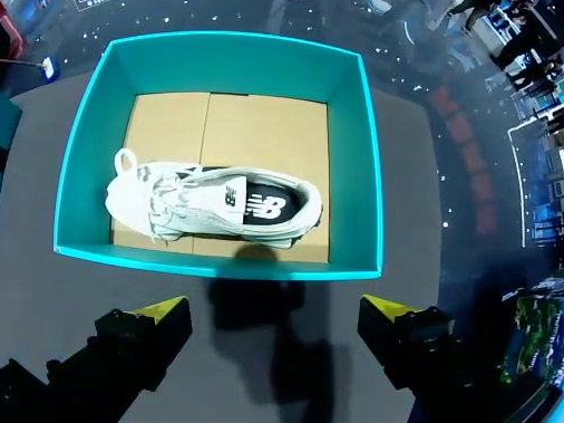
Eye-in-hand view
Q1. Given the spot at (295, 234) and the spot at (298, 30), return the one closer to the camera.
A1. spot at (295, 234)

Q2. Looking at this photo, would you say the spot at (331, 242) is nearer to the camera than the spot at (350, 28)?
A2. Yes.

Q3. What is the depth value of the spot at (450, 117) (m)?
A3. 0.508

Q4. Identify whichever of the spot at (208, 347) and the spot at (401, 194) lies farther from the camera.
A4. spot at (401, 194)

